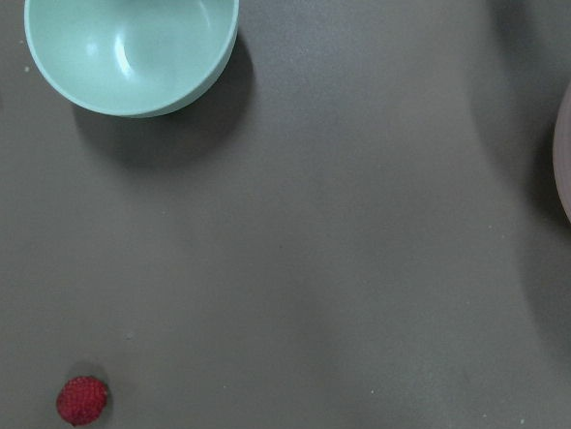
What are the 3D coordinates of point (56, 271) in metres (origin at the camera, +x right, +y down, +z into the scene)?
(-0.166, 0.041, 0.322)

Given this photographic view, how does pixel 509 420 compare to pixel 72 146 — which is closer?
pixel 509 420

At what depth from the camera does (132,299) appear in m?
0.316

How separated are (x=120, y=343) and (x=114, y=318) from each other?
18 millimetres

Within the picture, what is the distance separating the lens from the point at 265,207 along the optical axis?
1.022ft

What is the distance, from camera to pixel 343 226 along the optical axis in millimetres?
307

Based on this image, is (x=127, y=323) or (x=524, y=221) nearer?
(x=524, y=221)

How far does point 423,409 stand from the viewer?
0.976 ft

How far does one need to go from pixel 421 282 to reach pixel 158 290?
182mm

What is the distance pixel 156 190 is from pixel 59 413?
0.160 meters

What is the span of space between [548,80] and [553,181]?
67 mm

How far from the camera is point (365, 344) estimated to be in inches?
11.90

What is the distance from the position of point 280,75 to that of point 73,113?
0.507 ft

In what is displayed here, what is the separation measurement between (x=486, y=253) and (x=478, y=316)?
42 mm

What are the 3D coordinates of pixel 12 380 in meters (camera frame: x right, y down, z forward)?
(-0.199, 0.120, 0.321)

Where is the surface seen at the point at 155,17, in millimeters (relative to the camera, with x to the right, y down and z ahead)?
(-93, -141, 320)

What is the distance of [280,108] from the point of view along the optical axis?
1.029 feet

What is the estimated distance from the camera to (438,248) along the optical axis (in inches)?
11.84

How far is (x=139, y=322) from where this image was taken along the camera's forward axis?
31.5 cm

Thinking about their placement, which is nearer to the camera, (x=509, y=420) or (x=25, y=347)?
(x=509, y=420)

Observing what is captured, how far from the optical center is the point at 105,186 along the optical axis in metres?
0.322
